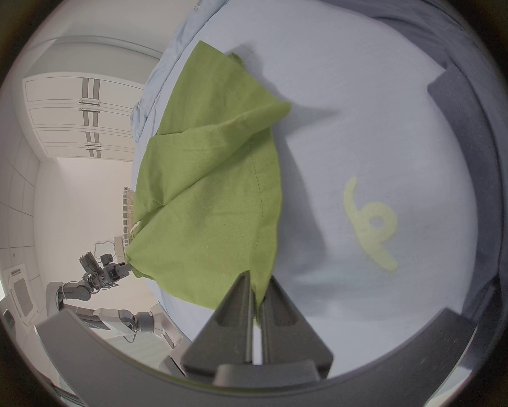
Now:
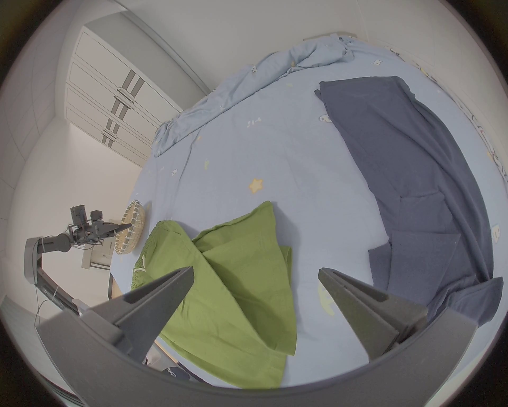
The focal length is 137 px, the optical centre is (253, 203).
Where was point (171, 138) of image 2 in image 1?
[142, 115]
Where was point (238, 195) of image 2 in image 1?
hidden
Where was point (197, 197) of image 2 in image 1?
hidden
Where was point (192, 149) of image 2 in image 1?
[156, 110]
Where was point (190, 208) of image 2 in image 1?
hidden
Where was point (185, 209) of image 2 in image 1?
hidden
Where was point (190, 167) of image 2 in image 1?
[156, 126]
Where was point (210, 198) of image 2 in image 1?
hidden
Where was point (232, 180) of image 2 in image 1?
hidden
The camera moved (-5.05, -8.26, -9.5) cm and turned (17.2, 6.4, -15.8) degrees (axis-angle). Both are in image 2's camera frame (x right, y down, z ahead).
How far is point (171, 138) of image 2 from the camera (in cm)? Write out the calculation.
Same point in image 1: (142, 115)
Lens distortion: too large to triangulate
Depth: about 74.8 cm
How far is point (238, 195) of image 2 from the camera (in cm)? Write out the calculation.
Same point in image 1: hidden, so can't triangulate
Depth: about 29.6 cm
